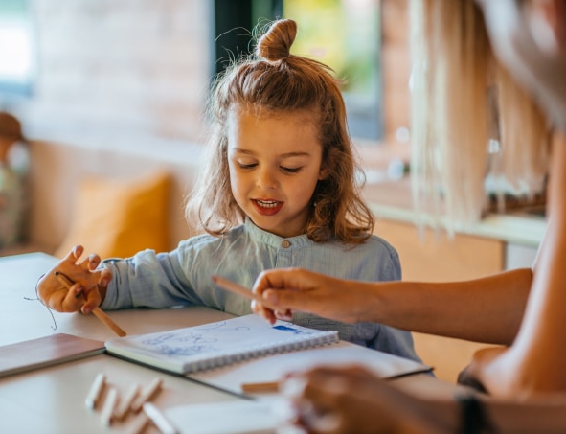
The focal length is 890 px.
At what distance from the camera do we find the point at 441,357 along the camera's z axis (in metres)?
2.36

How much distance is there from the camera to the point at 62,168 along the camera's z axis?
12.3 feet

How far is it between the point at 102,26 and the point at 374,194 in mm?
2117

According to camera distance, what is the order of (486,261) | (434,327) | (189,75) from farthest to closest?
(189,75) > (486,261) > (434,327)

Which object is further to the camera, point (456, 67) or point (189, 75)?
point (189, 75)

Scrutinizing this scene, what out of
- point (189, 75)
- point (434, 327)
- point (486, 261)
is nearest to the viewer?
point (434, 327)

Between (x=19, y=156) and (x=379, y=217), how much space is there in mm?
2029

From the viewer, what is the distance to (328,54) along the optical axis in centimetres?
303

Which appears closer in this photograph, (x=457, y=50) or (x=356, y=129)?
(x=457, y=50)

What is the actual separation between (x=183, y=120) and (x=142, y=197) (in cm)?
66

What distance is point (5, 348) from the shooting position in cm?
126

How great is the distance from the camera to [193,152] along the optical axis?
337cm

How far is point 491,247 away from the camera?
221 centimetres

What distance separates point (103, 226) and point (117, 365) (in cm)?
214

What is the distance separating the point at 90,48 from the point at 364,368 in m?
3.73

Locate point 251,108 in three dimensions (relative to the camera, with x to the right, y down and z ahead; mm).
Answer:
(-54, -187, 1527)

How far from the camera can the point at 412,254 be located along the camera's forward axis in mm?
2412

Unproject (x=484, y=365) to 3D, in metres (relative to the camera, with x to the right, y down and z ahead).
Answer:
(0.23, 0.17, 1.01)

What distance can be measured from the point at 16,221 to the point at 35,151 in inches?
12.4

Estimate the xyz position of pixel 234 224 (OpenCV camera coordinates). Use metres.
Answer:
(-0.09, 0.01, 1.66)

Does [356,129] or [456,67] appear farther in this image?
[356,129]

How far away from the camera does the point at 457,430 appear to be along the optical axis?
742mm

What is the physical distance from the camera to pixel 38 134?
4.03 metres
